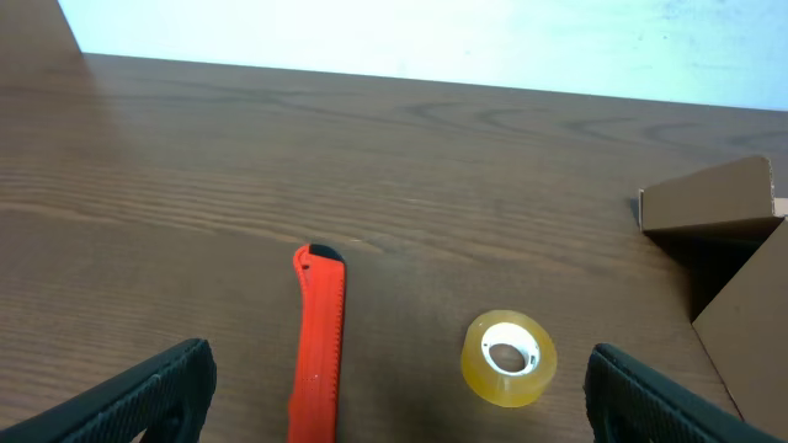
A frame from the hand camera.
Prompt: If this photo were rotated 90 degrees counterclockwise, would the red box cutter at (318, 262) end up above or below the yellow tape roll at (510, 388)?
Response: Below.

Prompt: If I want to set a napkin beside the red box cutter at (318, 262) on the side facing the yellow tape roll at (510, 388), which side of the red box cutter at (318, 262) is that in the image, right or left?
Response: Right.

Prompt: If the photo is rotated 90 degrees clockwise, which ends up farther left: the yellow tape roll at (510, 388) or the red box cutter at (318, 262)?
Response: The yellow tape roll.

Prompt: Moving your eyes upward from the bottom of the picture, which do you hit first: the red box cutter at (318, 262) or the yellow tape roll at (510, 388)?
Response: The yellow tape roll.

